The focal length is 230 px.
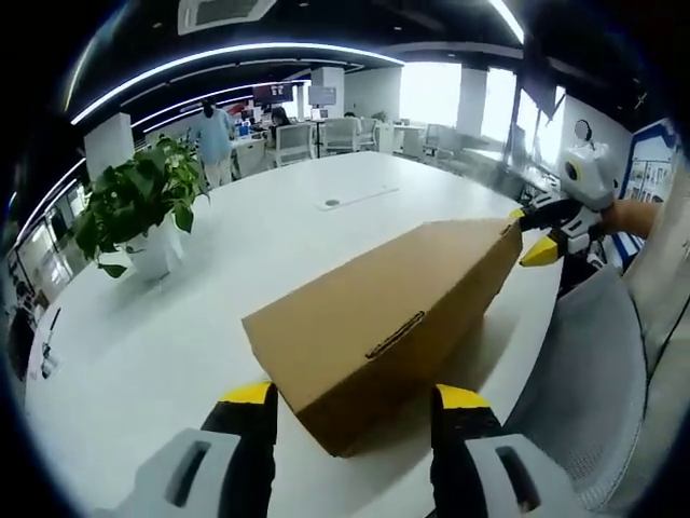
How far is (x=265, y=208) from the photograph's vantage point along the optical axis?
605 millimetres

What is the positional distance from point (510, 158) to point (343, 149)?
109.20 inches

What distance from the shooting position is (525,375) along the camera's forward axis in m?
0.237

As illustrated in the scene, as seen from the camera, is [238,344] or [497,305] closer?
[238,344]

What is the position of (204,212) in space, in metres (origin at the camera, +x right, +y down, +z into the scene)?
(-0.520, -0.238, 0.629)

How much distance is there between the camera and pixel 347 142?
2950 mm

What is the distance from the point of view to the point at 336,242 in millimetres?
464

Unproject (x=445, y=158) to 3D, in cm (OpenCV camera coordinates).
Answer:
(120.2, -164.3, 254.3)

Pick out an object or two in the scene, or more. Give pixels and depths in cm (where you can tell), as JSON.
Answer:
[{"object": "broad white table", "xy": [163, 324], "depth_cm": 29.5}, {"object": "mesh chair", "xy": [604, 378]}, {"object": "potted plant", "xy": [140, 205]}, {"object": "cardboard shoe box", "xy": [388, 313]}]

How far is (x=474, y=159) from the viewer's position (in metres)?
1.912

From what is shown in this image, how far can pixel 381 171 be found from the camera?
872mm

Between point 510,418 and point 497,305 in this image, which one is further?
point 497,305

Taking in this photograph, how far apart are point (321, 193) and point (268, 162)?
8.155ft

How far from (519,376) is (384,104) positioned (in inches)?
234.30

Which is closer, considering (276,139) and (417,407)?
(417,407)

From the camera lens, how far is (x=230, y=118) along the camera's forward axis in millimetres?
1810

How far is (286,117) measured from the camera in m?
2.192

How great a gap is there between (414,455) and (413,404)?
6.3 cm
